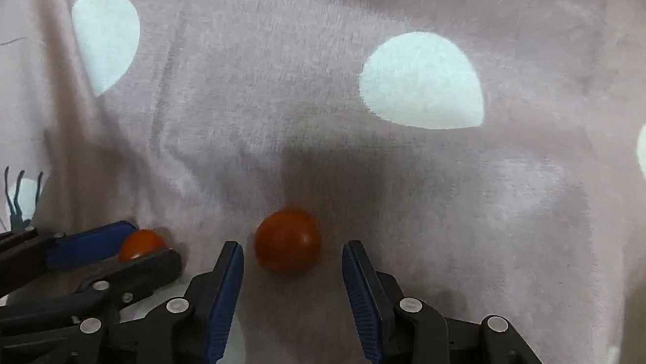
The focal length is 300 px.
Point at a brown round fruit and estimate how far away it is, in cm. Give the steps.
Pixel: (287, 238)
Endpoints: (288, 207), (288, 274)
Apparent span = 274 - 207 = 67 px
Actual span ~ 2.8 cm
Depth = focal length * actual span / apparent span = 300 * 2.8 / 67 = 12.5 cm
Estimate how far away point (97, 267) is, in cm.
14.4
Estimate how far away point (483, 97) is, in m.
0.135
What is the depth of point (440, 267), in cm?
10.2
